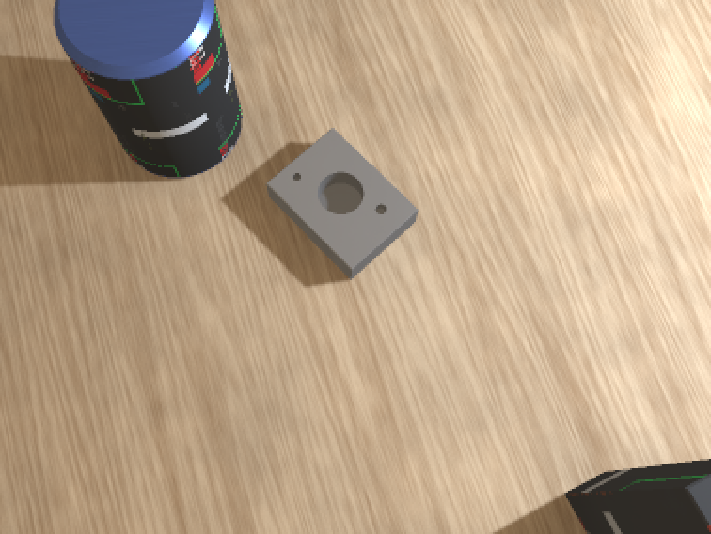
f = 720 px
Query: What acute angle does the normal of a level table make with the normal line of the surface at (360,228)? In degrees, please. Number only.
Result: 0
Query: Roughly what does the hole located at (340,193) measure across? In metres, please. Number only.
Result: 0.026
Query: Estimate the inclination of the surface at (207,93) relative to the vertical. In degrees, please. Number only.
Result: 0
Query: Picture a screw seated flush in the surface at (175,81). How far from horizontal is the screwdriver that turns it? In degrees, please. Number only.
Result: 0
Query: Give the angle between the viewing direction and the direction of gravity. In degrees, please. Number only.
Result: 18
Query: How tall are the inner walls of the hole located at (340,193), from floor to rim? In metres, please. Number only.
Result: 0.015
